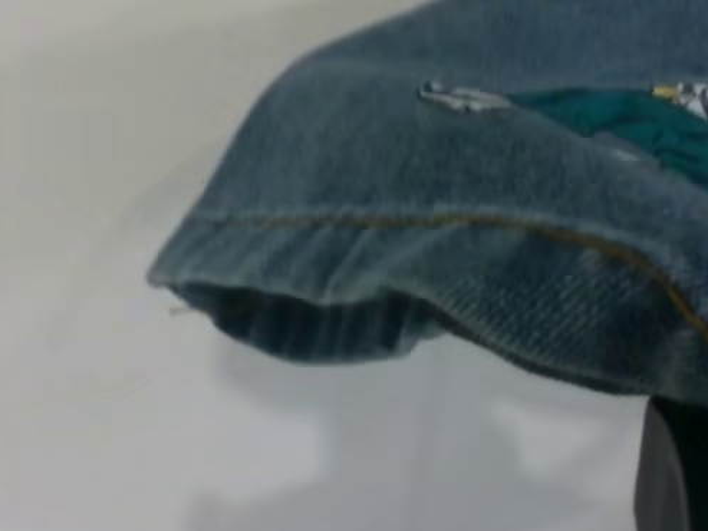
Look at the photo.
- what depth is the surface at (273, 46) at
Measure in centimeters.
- I'd say 32 centimeters.
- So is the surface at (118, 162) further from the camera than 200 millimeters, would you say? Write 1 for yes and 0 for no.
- 1
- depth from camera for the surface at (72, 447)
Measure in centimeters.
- Estimated at 30 centimeters.
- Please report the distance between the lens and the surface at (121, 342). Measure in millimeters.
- It's roughly 307 millimeters from the lens.
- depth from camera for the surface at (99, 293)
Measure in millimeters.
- Estimated at 308 millimeters.
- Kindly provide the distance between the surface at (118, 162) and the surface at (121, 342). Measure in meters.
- ~0.06 meters
